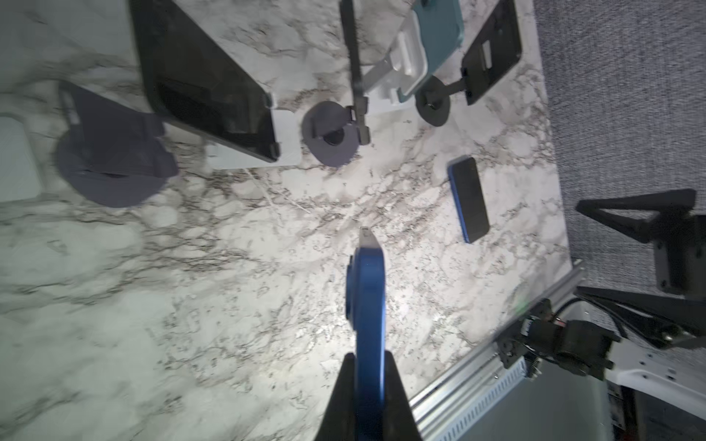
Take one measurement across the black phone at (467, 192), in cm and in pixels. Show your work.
True span ~ 15.0 cm
Edge pixels: (460, 158), (477, 239)
Span in the image = sqrt((477 - 460)**2 + (239 - 158)**2) = 83 px
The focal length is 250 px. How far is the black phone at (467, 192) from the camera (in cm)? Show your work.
Distance = focal length * true span / span in the image = 250 * 15.0 / 83 = 45.2 cm
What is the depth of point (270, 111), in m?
0.271
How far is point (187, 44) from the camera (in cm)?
15.4
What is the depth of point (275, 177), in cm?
31.9
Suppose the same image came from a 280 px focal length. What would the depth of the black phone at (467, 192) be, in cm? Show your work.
Distance = focal length * true span / span in the image = 280 * 15.0 / 83 = 50.6 cm
